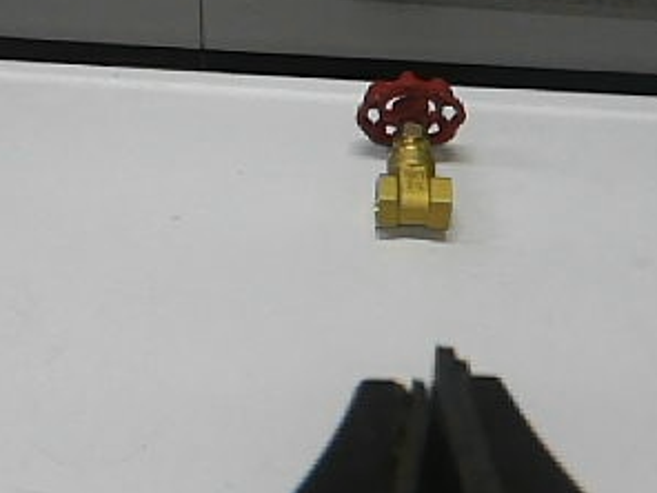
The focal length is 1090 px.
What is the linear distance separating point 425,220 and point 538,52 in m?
0.149

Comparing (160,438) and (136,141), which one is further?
(136,141)

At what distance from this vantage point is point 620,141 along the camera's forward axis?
555 mm

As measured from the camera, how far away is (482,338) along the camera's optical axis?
45.1 centimetres

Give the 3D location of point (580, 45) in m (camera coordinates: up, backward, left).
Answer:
(0.108, -0.572, -0.135)

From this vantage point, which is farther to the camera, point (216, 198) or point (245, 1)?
point (245, 1)

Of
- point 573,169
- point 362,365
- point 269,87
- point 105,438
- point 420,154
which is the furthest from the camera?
point 269,87

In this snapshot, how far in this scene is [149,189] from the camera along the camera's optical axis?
51.3cm

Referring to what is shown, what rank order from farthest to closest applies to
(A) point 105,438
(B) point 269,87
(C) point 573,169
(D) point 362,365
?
(B) point 269,87
(C) point 573,169
(D) point 362,365
(A) point 105,438

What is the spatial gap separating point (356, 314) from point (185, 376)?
7.6 cm

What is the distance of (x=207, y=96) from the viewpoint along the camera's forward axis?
1.868ft

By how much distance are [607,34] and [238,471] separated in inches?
12.29

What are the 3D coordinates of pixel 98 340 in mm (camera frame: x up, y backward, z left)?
(-37, -444, 90)

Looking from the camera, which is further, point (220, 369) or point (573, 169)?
point (573, 169)

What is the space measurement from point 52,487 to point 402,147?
0.213m

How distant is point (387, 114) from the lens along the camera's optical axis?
1.702 ft

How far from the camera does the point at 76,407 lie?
0.419 m

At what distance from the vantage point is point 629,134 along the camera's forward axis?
0.558 meters

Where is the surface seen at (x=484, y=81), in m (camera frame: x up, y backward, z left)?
(0.091, -0.593, -0.086)

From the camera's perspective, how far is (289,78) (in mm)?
584

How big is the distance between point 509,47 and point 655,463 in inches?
10.05

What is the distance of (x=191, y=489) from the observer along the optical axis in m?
0.394

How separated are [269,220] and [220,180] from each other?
0.037m
